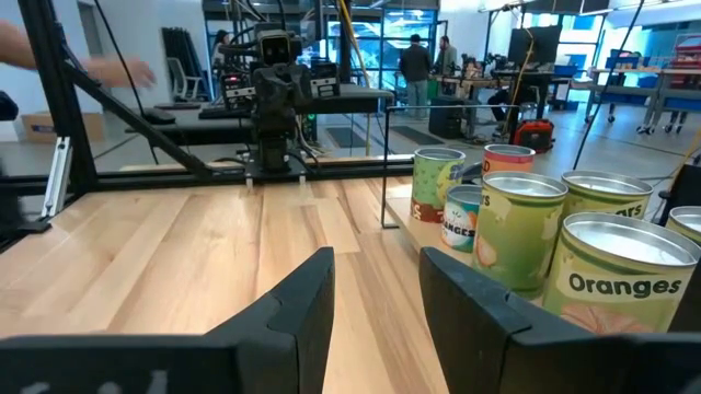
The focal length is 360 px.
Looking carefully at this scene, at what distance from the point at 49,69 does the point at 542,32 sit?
15.124ft

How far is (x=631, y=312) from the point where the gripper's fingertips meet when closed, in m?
0.167

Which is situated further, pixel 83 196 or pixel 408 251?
pixel 83 196

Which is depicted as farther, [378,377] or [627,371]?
[378,377]

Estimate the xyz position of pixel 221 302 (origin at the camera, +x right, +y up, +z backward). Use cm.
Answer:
(-13.5, -10.9, -38.0)

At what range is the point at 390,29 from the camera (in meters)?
4.784

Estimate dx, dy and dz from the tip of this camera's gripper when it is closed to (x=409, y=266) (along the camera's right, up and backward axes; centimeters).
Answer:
(6.5, -6.4, -34.1)

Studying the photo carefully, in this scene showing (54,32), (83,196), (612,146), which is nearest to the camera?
(54,32)

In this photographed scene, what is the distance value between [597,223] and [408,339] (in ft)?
0.608

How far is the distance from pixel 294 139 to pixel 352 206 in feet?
0.763

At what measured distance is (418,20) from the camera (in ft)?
15.682

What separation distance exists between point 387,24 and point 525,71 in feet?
6.134

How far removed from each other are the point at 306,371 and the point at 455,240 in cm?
34.7

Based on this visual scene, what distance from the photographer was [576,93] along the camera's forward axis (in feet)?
17.327

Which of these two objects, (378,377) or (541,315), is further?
(378,377)

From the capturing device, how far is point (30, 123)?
13.204 feet

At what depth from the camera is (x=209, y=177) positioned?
0.724m

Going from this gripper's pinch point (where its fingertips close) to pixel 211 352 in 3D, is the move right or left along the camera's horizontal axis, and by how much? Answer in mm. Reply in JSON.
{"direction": "left", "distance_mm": 24}

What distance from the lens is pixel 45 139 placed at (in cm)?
414.8

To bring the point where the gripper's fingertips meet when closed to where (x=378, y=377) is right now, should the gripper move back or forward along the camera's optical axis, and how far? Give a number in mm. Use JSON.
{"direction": "forward", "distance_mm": 183}

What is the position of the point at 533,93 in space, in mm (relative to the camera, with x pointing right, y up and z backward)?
(2240, 1294, -4300)

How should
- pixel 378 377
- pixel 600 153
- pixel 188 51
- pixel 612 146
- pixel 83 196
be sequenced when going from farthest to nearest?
pixel 188 51 > pixel 612 146 > pixel 600 153 > pixel 83 196 > pixel 378 377

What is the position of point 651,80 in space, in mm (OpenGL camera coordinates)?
(4350, 1729, -5101)

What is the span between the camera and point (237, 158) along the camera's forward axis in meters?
0.916

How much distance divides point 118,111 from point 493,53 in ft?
16.819

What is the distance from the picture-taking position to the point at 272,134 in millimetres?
723

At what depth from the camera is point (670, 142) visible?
4.743 meters
